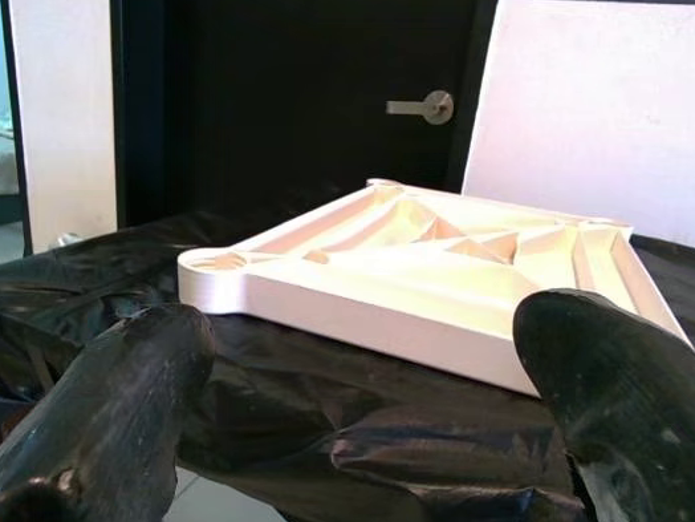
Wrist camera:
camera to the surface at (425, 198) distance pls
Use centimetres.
The estimated depth of the surface at (425, 198) from the camera is 70.1 centimetres.
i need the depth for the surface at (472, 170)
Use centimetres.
The estimated depth of the surface at (472, 170) from the camera is 96.5 centimetres.
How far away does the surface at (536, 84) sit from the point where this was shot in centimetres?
In camera coordinates, the surface at (536, 84) has a depth of 90.2 centimetres.
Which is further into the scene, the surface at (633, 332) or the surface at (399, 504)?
Checking the surface at (633, 332) against the surface at (399, 504), the farther from the camera turns out to be the surface at (399, 504).
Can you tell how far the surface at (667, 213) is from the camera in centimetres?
From the viewpoint of this photo, the surface at (667, 213) is 87.3 centimetres away.
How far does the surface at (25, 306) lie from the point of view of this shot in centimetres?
Along the camera's viewing axis, the surface at (25, 306) is 37.8 centimetres out.
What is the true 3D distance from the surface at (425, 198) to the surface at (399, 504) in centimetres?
The surface at (425, 198) and the surface at (399, 504) are 48.4 centimetres apart.
